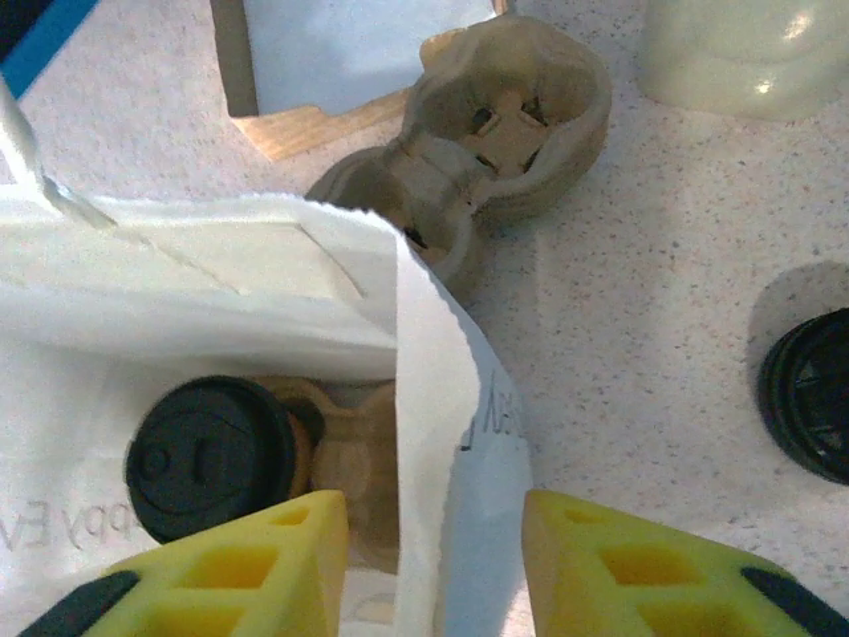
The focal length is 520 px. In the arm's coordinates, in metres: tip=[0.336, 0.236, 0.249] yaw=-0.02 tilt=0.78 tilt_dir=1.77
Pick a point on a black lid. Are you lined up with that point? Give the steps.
Black lid: at (812, 396)
Going straight down, the gripper lands at: (516, 492)
Offset right in the picture ≈ 0.156 m
Offset up in the picture ≈ 0.046 m
Picture right, in the arm's axes = (cos(yaw), sin(yaw)) = (cos(-0.02), sin(-0.02)) = (1.000, -0.020)
Picture up, in the arm's axes = (-sin(yaw), cos(yaw)) = (0.020, 1.000)
Move = offset right * picture right + offset up * picture up = 0.156 * (1.000, -0.020) + 0.046 * (0.020, 1.000) = (0.157, 0.043) m
New position = tip + move = (0.336, 0.236) + (0.157, 0.043) = (0.493, 0.279) m
Length of the move = sqrt(0.157^2 + 0.043^2) = 0.163 m
Lined up (within 0.02 m)? 0.163 >= 0.02, so no
